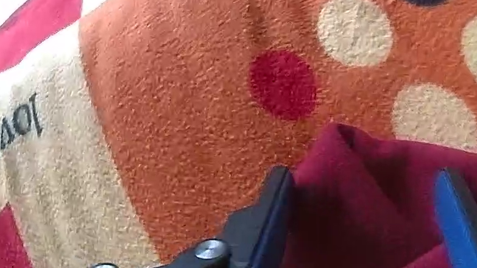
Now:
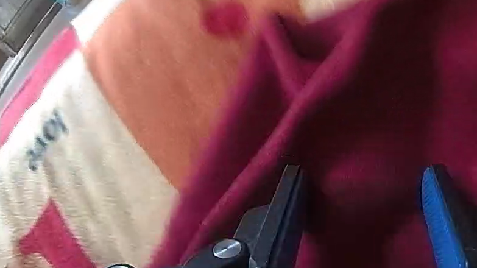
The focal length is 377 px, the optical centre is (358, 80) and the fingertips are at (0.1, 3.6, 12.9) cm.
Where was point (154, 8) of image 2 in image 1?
[187, 18]
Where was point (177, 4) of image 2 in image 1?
[220, 28]
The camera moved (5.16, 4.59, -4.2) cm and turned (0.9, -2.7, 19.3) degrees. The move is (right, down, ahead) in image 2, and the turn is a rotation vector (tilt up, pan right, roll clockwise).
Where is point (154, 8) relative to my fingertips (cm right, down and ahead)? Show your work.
Same point in image 1: (187, 18)
Lens distortion: too large to triangulate
Depth ≈ 21.0 cm
Right of the camera ≈ -12.9 cm
Down from the camera ≈ -4.5 cm
From the fingertips = (right, down, depth) - fingertips = (-12.9, -4.5, 21.0) - (0.1, 3.6, 12.9) = (-13.0, -8.1, 8.1) cm
Between the fingers? no
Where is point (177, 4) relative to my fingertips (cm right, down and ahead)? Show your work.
Same point in image 1: (220, 28)
Lens distortion: too large to triangulate
Depth ≈ 20.6 cm
Right of the camera ≈ -10.9 cm
Down from the camera ≈ -4.6 cm
From the fingertips = (right, down, depth) - fingertips = (-10.9, -4.6, 20.6) - (0.1, 3.6, 12.9) = (-11.0, -8.2, 7.7) cm
Between the fingers? no
